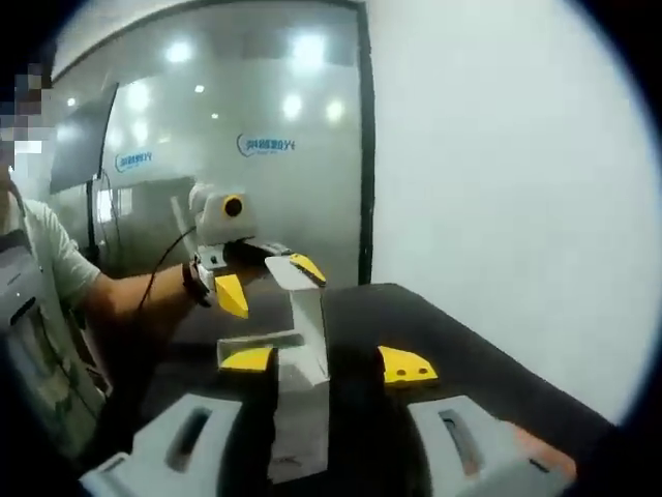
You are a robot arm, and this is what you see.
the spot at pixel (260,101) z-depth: 74.9 centimeters.
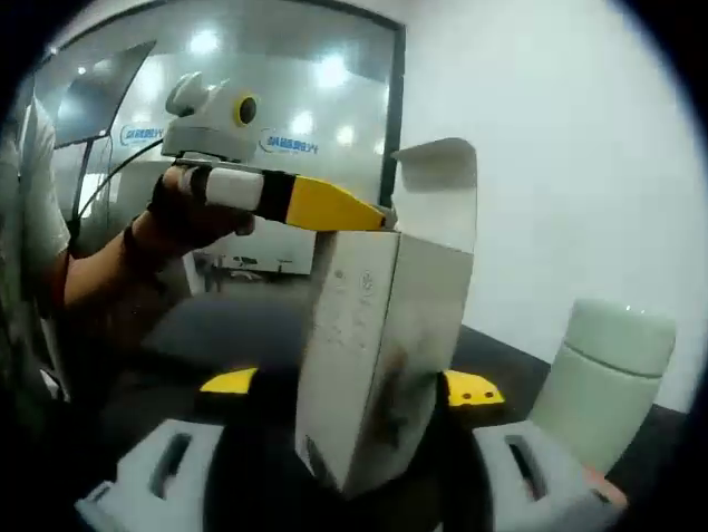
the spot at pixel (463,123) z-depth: 59.8 centimeters.
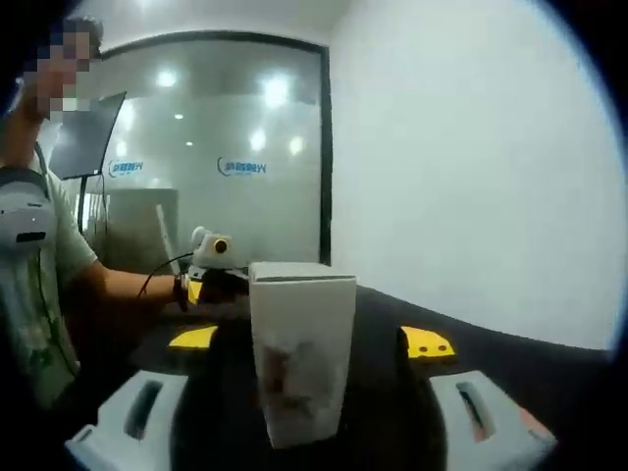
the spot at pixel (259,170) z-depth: 97.4 centimeters.
